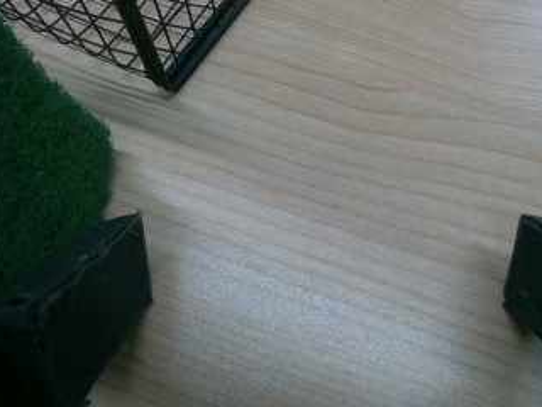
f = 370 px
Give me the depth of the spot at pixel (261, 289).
around 9.9 cm
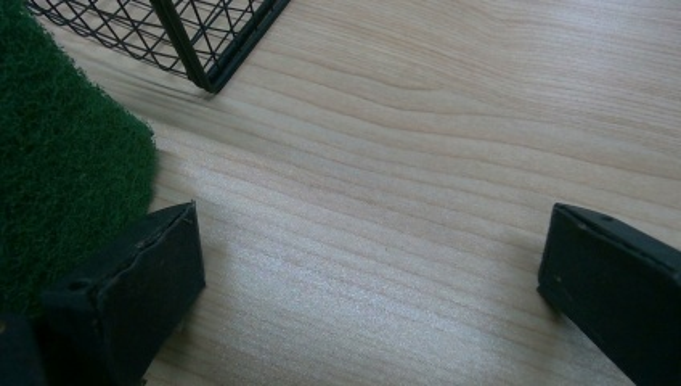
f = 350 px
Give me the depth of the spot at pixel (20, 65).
around 6.6 cm
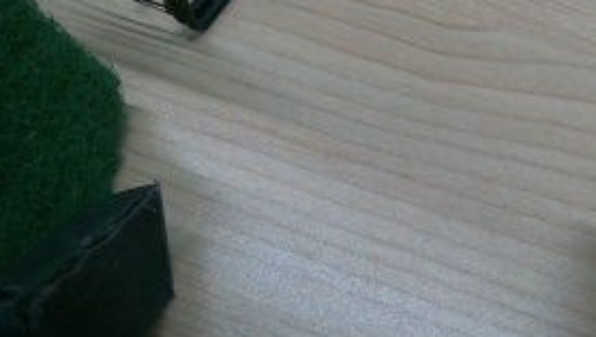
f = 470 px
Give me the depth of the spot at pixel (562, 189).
around 10.0 cm
